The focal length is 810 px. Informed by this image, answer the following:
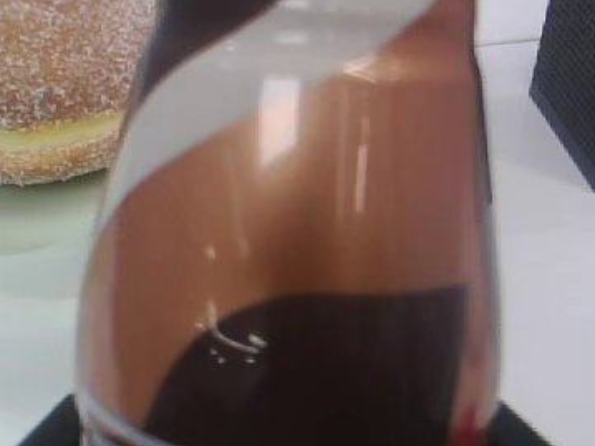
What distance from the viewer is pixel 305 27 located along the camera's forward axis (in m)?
0.079

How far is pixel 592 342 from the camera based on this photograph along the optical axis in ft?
0.700

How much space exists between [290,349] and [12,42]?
179 mm

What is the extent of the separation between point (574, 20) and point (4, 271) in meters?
0.201

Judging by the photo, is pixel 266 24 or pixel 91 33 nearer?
pixel 266 24

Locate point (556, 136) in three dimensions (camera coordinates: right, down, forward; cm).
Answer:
(9.2, -3.1, 29.7)

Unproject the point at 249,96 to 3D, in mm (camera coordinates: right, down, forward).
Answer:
(-5, -12, 78)

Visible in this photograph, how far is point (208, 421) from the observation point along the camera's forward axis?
0.077 meters

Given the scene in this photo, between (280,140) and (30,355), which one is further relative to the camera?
(30,355)

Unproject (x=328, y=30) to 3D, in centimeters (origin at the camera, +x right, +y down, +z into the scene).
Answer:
(0.3, -1.9, 7.9)

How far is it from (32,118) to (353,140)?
0.179 meters

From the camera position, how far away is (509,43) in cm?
35.7

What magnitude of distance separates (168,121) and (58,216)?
0.593 feet

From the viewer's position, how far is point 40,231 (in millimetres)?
245

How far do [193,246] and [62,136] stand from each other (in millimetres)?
176

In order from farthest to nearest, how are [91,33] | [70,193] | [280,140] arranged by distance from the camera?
[70,193] > [91,33] > [280,140]

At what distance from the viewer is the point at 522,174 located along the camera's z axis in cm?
27.6

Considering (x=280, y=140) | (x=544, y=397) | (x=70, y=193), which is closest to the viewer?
(x=280, y=140)

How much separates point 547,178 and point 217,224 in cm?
21.8

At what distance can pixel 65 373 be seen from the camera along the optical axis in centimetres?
20.0

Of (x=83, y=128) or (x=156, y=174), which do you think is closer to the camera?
(x=156, y=174)

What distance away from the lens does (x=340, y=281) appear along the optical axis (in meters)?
0.078

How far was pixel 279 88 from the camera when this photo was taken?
0.078 m
